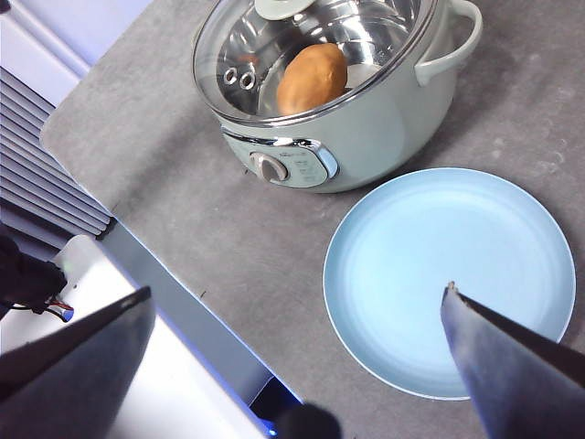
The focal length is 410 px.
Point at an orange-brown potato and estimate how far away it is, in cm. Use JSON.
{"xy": [315, 77], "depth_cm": 39.3}
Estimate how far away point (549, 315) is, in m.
0.32
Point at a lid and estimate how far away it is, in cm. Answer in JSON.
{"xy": [244, 50], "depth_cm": 45.1}
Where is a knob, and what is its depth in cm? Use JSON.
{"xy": [269, 168], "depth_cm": 38.8}
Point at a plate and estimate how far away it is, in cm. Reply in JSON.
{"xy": [433, 228], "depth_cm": 38.5}
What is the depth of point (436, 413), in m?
0.33
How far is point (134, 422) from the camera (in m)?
0.42
